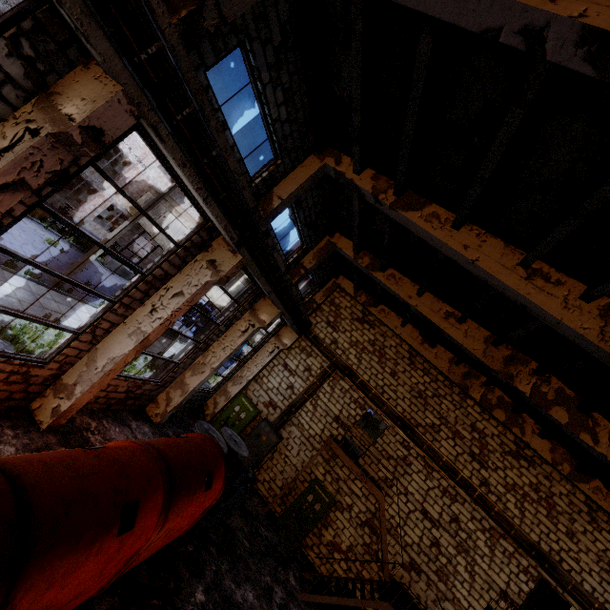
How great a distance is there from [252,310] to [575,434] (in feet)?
38.1

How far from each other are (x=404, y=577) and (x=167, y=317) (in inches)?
555

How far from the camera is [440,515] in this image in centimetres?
1308

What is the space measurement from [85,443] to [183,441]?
8.95ft

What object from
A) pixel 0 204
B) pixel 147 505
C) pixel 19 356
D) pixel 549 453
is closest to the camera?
pixel 0 204

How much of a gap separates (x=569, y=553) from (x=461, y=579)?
432 centimetres

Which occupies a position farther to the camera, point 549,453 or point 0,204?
point 549,453

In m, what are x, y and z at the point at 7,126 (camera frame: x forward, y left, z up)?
(4.00, 3.91, 2.35)

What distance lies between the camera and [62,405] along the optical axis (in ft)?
24.4

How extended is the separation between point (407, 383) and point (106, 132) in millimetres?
14770

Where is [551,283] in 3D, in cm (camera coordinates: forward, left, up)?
(668, -539, 47)

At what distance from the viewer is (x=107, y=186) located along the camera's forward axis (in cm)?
2433

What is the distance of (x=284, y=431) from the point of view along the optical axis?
15.2 metres

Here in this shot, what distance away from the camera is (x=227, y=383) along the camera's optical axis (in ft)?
52.5

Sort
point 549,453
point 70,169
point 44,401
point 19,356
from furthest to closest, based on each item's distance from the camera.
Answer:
point 549,453, point 44,401, point 19,356, point 70,169

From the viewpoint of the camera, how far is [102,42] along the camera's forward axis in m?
3.51

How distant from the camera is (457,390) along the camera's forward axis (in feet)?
48.0

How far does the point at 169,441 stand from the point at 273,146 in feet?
25.5

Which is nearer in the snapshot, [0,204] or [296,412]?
[0,204]

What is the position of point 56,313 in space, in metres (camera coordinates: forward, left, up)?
(13.30, 10.83, -0.35)

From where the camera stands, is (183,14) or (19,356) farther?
(19,356)

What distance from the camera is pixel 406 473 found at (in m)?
13.8

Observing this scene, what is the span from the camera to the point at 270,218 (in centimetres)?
866
